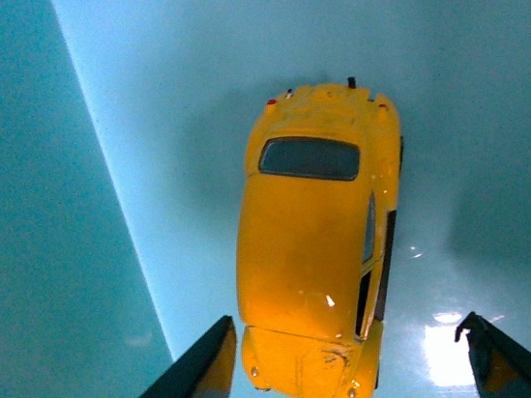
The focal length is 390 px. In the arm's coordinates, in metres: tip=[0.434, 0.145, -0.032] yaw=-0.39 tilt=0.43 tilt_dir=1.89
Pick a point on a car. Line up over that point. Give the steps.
Car: pixel (316, 222)
Going straight down, the gripper lands at: (343, 318)
Offset right in the image ≈ -0.006 m
Offset up in the image ≈ 0.026 m
Image right, in the arm's axes = (cos(yaw), sin(yaw)) = (cos(-0.39), sin(-0.39)) = (0.925, -0.380)
Image up, in the arm's axes = (-sin(yaw), cos(yaw)) = (0.380, 0.925)
Move = offset right × image right + offset up × image up = -0.006 × (0.925, -0.380) + 0.026 × (0.380, 0.925) = (0.004, 0.026) m
New position = tip + move = (0.434, 0.145) + (0.004, 0.026) = (0.438, 0.171) m
Distance to move = √(0.004² + 0.026²) = 0.026 m
Lined up to begin with (within 0.02 m)? 0.026 ≥ 0.02, so no
